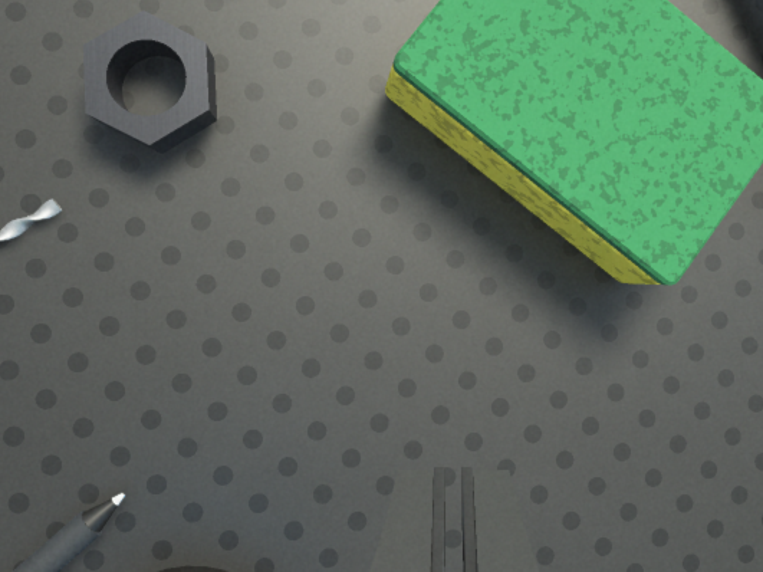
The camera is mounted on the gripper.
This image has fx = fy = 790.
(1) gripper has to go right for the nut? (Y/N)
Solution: N
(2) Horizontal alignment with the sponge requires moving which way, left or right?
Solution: right
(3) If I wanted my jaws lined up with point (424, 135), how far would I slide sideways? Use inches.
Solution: left by 0.3 inches
